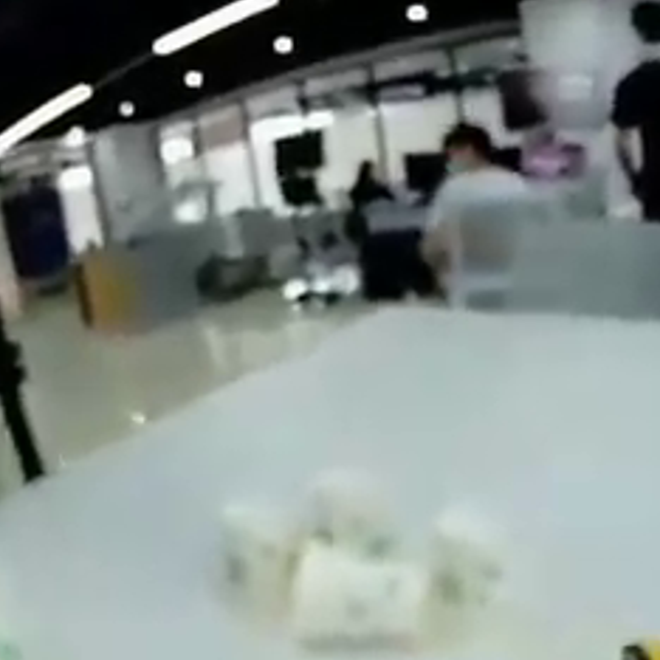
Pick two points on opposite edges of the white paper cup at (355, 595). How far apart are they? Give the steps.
Actual span ≈ 8.6 cm
Endpoints: (291, 595), (427, 595)
Apparent span = 427 − 291 = 136 px
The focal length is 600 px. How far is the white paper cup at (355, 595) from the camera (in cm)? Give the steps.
Depth = focal length × actual span ÷ apparent span = 600 × 8.6 ÷ 136 = 37.9 cm
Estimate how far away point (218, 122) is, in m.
5.403
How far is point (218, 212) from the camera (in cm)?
553.7
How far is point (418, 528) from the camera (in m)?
0.497
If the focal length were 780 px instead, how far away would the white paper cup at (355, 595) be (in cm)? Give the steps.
Depth = focal length × actual span ÷ apparent span = 780 × 8.6 ÷ 136 = 49.3 cm
